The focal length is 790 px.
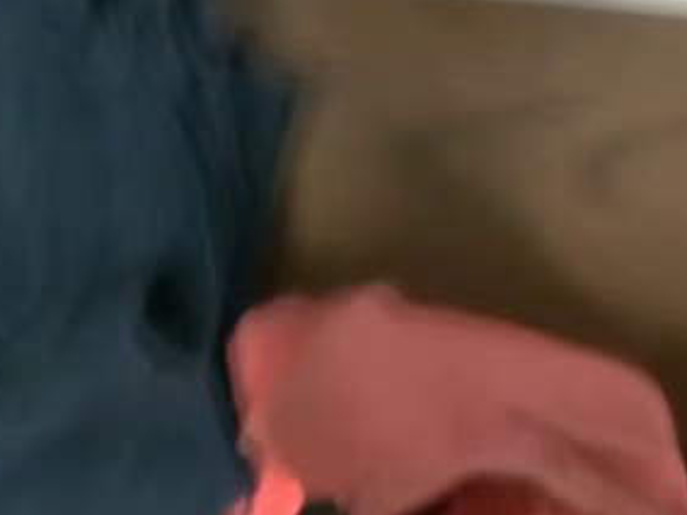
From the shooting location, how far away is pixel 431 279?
36.6 centimetres

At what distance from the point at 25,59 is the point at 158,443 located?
5.81 inches

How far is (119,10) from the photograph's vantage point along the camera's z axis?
0.938 feet

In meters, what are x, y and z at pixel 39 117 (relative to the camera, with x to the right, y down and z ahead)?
(-0.109, -0.051, 0.285)

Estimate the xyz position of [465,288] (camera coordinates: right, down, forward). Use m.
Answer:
(0.057, 0.015, 0.364)

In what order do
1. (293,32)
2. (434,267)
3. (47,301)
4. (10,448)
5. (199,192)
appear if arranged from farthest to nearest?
(293,32) > (434,267) > (199,192) > (47,301) > (10,448)

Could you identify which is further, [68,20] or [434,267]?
[434,267]

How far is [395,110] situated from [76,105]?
0.535 feet

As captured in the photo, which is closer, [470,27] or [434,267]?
[434,267]

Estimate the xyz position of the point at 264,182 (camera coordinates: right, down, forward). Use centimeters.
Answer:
(-3.1, -2.9, 30.9)

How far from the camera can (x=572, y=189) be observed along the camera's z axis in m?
0.38

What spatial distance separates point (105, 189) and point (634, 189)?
0.25 metres

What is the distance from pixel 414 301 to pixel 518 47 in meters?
0.15

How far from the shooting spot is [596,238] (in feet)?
1.23

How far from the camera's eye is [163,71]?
28.9 cm

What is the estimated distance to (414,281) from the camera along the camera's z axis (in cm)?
36.5

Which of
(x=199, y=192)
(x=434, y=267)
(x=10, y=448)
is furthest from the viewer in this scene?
(x=434, y=267)

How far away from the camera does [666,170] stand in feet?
1.26

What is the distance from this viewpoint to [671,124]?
0.39 m

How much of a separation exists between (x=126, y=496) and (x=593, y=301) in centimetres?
22.8

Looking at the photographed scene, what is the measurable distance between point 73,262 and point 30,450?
6.5 centimetres

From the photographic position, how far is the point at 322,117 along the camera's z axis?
0.39 meters

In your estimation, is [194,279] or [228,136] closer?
[194,279]
